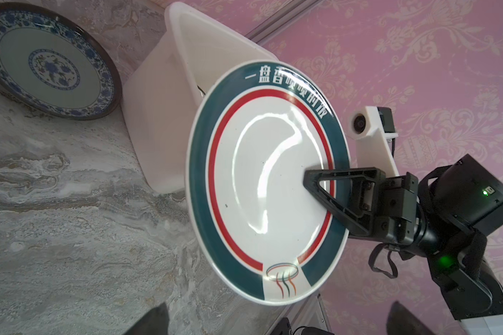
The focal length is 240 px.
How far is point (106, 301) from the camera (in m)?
0.31
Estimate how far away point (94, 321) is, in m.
0.29
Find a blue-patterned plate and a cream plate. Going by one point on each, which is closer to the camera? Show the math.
Blue-patterned plate: pixel (39, 54), depth ≈ 32.3 cm
Cream plate: pixel (267, 132), depth ≈ 20.2 cm
Depths: 20.2 < 32.3
Closer to the camera: cream plate
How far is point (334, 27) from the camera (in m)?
0.68
